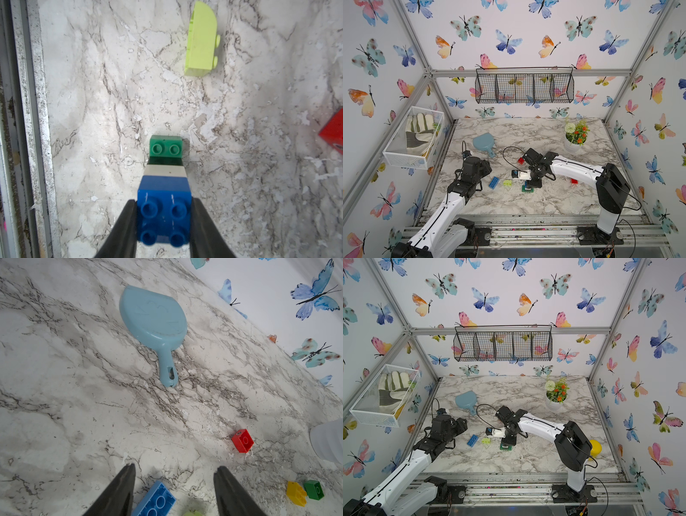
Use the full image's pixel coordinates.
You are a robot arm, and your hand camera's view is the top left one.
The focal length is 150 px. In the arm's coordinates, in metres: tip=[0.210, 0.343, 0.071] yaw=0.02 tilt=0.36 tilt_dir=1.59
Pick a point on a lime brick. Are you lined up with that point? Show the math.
Lime brick: pixel (201, 39)
Where the gripper would land: (160, 209)
Offset right in the picture ≈ 0.031 m
Offset up in the picture ≈ 0.111 m
Picture right, in the arm's axes = (cos(yaw), sin(yaw)) = (cos(0.02), sin(0.02)) = (1.000, 0.020)
Picture up, in the arm's axes = (-sin(yaw), cos(yaw)) = (-0.020, 1.000)
Move = offset right × picture right + offset up × picture up = 0.031 × (1.000, 0.020) + 0.111 × (-0.020, 1.000) = (0.029, 0.112) m
Goal = tip + move = (0.210, 0.343) + (0.029, 0.112) = (0.239, 0.455) m
Distance to move = √(0.029² + 0.112²) = 0.116 m
Lined up (within 0.02 m)? 0.116 ≥ 0.02, so no
